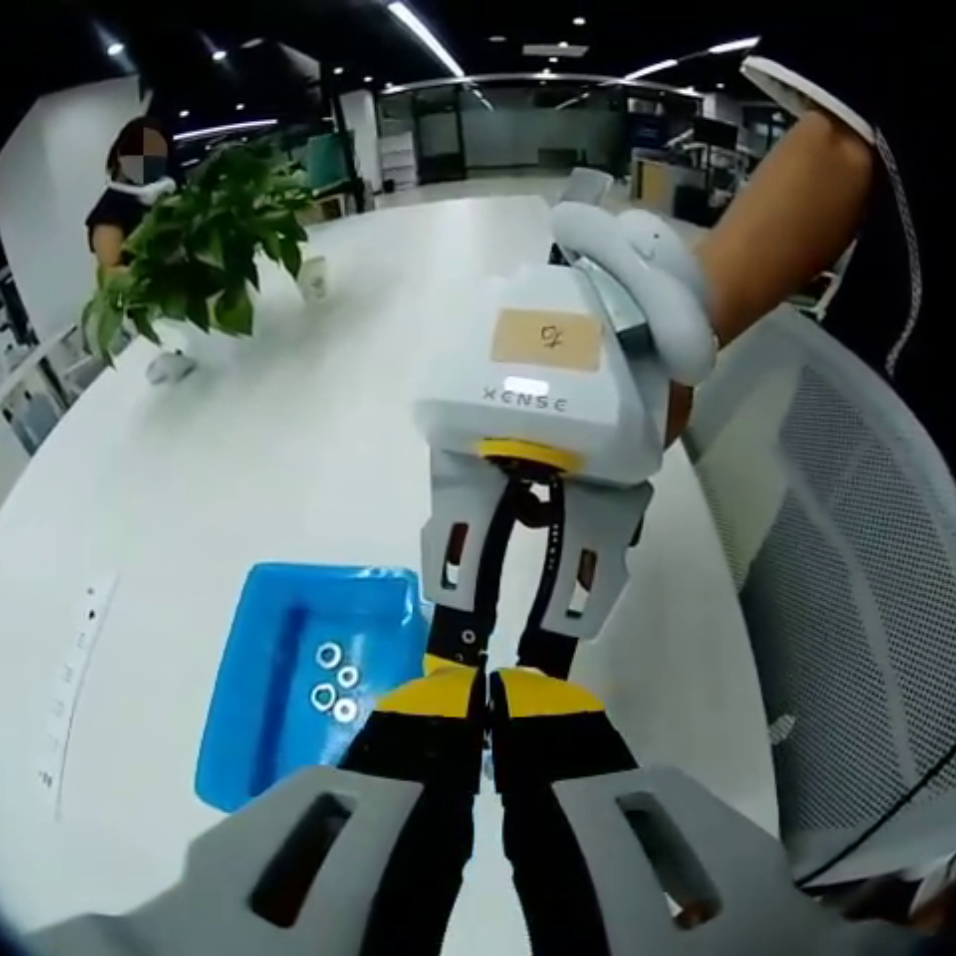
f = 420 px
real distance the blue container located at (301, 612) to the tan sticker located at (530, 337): 26.9 cm
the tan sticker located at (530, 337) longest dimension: 2.4 cm
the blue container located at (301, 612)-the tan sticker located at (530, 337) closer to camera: the tan sticker
